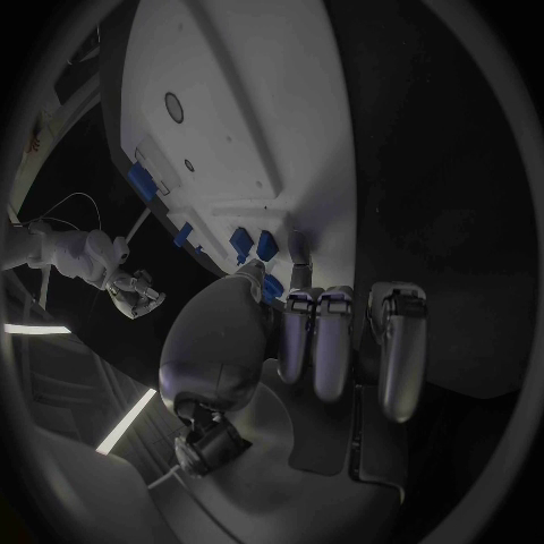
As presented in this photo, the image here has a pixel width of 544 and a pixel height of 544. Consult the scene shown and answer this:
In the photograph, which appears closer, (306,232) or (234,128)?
(234,128)

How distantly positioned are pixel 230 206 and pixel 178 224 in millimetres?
217

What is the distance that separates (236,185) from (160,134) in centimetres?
9.7

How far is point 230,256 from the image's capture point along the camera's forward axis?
0.298 m

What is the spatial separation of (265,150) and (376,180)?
0.216 ft

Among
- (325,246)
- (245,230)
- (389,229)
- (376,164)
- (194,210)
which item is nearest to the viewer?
(376,164)

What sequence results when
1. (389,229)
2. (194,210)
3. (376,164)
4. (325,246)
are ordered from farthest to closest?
1. (194,210)
2. (325,246)
3. (389,229)
4. (376,164)

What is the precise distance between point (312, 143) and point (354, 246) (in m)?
0.066

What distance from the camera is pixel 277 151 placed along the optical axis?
8.2cm

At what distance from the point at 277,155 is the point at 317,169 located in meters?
0.027

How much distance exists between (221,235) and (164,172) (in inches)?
4.51

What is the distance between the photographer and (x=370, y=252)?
0.105m

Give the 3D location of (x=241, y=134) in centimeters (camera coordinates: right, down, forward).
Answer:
(-1.9, -6.4, 7.2)

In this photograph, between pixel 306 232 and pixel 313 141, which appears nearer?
pixel 313 141

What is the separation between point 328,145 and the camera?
0.211 feet

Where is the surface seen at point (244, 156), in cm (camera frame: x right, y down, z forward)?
(-1.9, -5.9, 8.5)

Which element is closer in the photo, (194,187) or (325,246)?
(325,246)

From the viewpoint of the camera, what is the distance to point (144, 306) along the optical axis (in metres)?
0.320

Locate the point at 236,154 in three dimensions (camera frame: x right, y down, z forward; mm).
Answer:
(-25, -62, 86)

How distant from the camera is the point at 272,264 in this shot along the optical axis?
7.63 inches

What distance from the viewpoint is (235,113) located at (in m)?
0.063

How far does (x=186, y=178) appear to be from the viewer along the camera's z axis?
159 millimetres

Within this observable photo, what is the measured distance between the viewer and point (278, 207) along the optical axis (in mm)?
120
